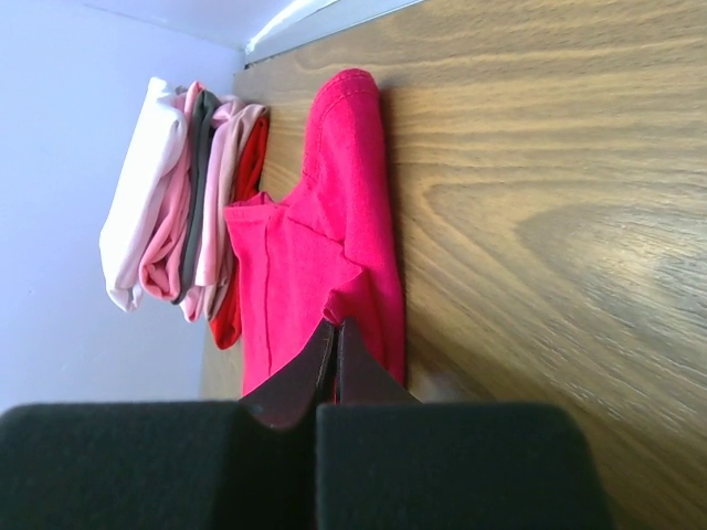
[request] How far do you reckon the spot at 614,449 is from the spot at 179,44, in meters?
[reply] 0.698
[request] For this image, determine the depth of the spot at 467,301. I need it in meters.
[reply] 0.121
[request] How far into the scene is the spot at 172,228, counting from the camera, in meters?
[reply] 0.397
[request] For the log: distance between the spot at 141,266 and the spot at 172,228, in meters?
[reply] 0.044
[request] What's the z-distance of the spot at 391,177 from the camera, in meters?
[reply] 0.166
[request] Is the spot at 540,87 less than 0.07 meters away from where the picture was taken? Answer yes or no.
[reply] no
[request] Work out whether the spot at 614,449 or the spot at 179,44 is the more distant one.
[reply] spot at 179,44
